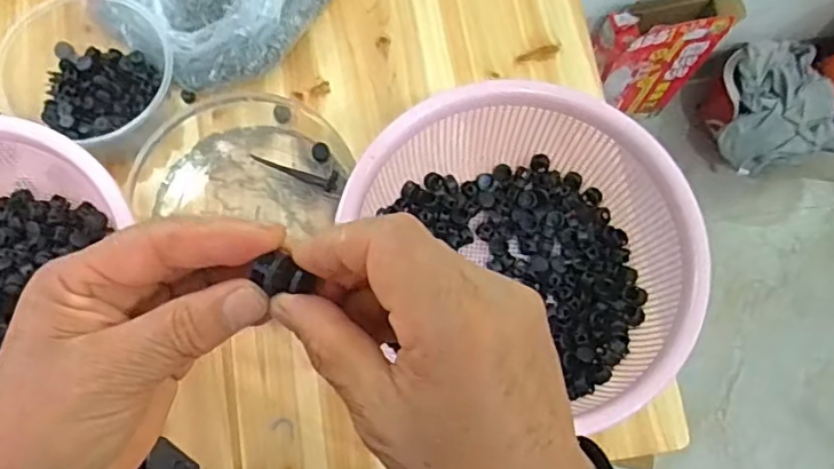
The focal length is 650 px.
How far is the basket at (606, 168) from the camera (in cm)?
53.8
